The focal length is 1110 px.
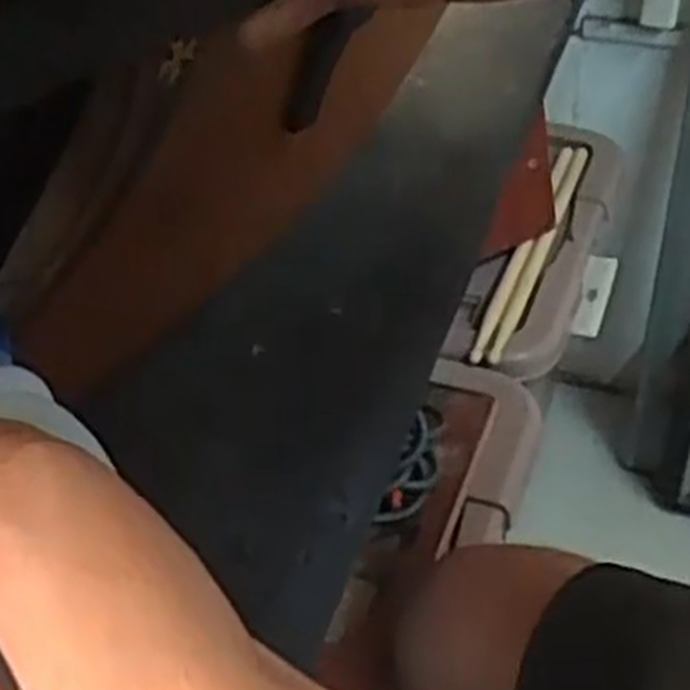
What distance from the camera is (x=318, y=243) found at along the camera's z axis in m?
0.460

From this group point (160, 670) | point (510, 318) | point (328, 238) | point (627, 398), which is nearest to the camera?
point (160, 670)

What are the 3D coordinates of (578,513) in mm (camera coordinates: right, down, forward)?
(285, 205, 1348)

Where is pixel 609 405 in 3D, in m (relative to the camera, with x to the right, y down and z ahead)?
(0.356, 0.082, 1.484)

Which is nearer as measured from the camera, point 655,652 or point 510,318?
point 655,652

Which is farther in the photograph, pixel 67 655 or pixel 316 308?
pixel 316 308

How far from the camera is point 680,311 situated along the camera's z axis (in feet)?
4.495

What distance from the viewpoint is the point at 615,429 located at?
1.448 metres

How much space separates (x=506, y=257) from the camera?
1.092m

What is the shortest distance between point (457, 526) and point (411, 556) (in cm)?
5.0

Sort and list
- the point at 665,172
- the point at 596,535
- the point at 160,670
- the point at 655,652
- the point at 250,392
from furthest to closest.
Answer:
the point at 596,535
the point at 665,172
the point at 655,652
the point at 250,392
the point at 160,670

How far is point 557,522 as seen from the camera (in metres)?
1.346

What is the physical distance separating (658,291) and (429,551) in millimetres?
655

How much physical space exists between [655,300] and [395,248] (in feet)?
3.115

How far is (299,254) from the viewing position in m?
0.457

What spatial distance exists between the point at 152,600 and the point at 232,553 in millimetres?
229

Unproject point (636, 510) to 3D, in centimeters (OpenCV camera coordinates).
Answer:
(35.5, 20.2, 134.5)

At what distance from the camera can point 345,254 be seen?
46.3cm

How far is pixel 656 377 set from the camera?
1363 millimetres

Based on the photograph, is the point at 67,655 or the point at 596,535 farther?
the point at 596,535

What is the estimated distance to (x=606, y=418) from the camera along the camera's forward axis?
1464 millimetres

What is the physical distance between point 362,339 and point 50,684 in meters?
0.337
